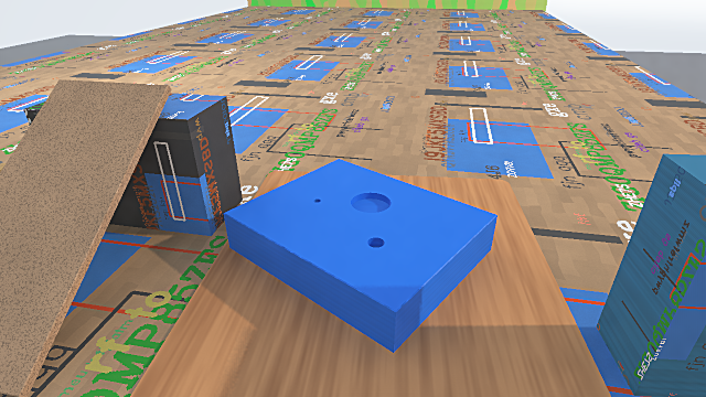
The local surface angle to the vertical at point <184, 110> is 90 degrees.
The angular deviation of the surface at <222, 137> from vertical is 0 degrees.
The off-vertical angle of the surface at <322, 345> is 90 degrees.
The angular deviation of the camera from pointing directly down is 60 degrees.
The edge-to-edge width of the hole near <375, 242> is 0.01 m.
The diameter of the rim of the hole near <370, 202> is 0.03 m.
